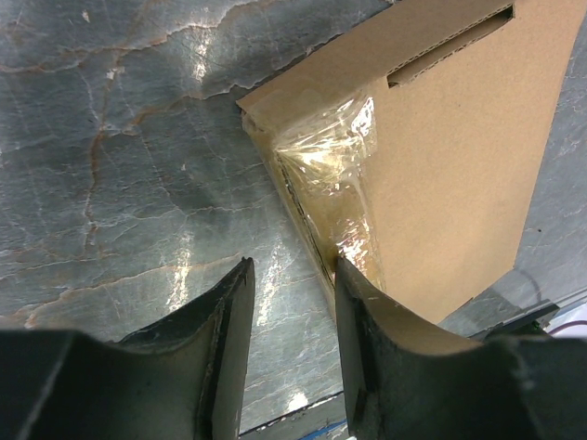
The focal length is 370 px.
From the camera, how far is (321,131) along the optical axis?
0.106 m

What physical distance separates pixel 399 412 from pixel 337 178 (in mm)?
73

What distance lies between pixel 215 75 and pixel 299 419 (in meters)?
0.302

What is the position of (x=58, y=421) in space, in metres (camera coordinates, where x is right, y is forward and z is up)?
(-0.021, 0.033, -0.018)

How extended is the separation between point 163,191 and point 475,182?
13.4 centimetres

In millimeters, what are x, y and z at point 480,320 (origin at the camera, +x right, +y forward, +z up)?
(221, 425, -119)

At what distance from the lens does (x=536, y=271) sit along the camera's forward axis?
41.8 cm

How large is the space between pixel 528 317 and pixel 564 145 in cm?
36.0

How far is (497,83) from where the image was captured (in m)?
0.130

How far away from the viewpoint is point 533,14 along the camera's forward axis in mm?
118

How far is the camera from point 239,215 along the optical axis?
15.3 cm

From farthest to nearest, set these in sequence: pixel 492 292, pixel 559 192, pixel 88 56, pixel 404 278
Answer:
1. pixel 492 292
2. pixel 559 192
3. pixel 404 278
4. pixel 88 56

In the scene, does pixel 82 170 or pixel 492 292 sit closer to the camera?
pixel 82 170

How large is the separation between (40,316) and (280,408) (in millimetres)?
209

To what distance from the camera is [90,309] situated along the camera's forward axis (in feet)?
0.471

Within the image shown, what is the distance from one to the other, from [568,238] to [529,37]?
375 millimetres

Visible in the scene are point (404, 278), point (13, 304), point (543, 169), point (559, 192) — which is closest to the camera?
point (13, 304)

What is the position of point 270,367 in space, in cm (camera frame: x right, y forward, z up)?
(-1.5, 24.0, -9.7)

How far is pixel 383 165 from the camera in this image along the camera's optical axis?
0.413ft

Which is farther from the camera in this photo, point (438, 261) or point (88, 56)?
point (438, 261)

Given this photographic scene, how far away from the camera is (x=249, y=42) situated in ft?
0.373

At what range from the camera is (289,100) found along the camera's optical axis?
108mm
